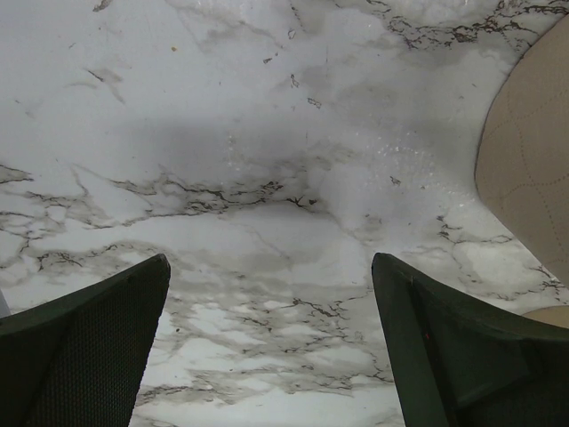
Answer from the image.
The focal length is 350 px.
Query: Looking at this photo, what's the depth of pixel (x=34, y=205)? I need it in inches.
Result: 7.0
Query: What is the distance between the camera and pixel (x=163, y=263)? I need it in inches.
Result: 5.6
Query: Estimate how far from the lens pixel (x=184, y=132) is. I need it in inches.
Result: 6.2
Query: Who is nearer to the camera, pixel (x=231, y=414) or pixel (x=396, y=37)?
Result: pixel (x=396, y=37)
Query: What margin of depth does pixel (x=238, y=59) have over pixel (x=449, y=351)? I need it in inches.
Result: 2.3
